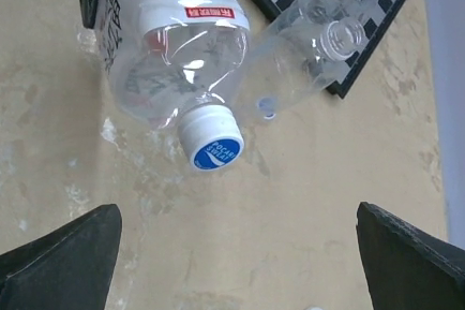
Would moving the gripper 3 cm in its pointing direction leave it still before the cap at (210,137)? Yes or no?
Yes.
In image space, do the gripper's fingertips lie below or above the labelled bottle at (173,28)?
In the shot, the gripper's fingertips are below the labelled bottle at (173,28).
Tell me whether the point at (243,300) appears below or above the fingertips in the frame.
The point at (243,300) appears below the fingertips in the frame.
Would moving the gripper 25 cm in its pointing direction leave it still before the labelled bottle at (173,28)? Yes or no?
No.
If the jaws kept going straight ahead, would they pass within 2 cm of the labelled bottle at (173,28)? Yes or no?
No.
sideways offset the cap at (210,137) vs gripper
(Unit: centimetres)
Estimate: 1.4 cm left.
